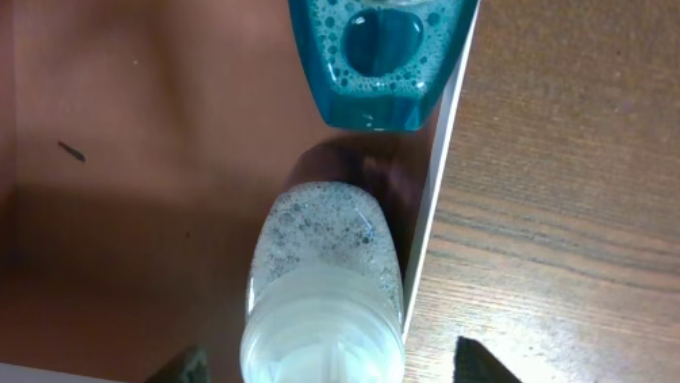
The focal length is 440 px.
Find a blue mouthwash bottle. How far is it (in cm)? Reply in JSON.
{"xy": [380, 14], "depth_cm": 7.7}
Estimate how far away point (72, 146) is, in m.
0.223
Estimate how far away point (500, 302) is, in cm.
23.9
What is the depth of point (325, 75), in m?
0.085
